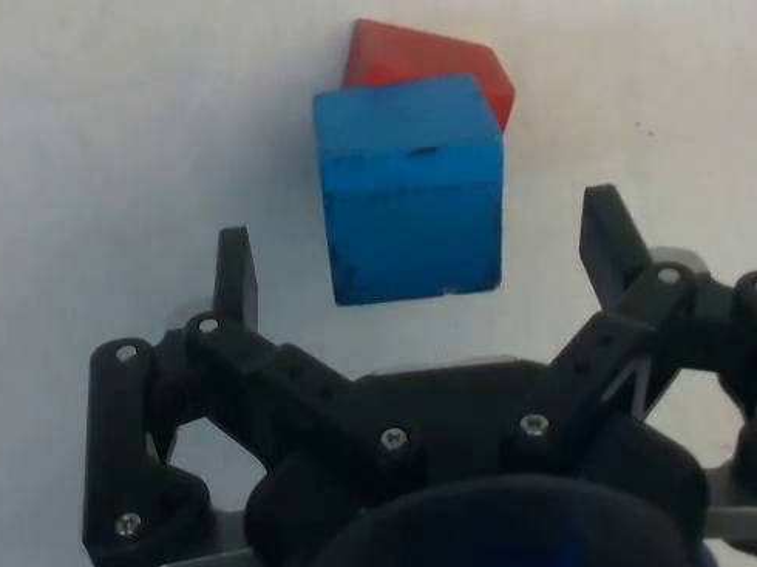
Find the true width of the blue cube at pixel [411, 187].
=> 1.8 inches
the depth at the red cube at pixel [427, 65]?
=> 11.6 inches
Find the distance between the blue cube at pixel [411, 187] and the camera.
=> 9.8 inches
